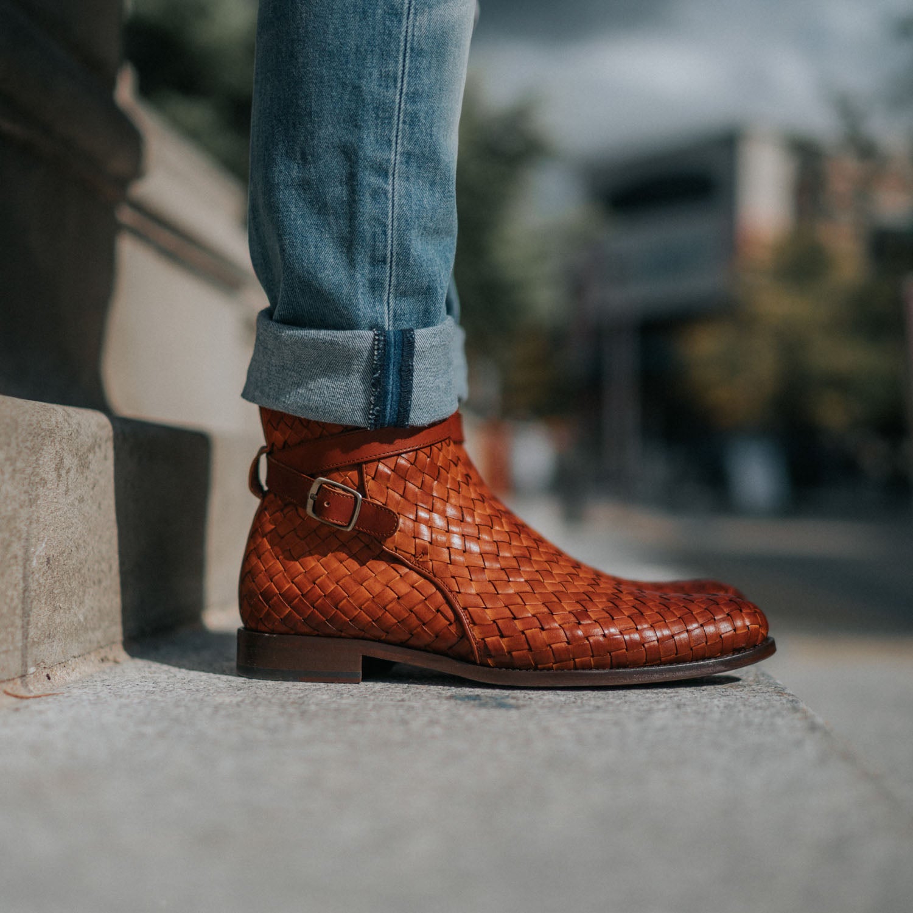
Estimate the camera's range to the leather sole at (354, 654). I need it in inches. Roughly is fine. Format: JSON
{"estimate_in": 32}
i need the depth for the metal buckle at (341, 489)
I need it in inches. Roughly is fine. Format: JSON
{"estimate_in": 32}
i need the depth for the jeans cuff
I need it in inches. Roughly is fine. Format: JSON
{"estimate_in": 32}
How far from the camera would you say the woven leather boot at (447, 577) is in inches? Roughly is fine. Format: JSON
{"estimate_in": 32}
